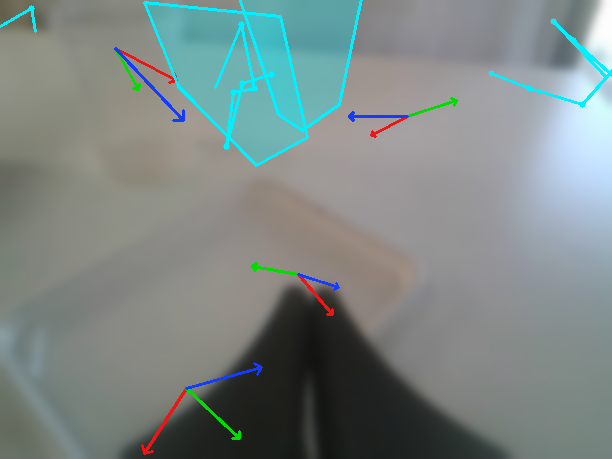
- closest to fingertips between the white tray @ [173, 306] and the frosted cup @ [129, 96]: The white tray
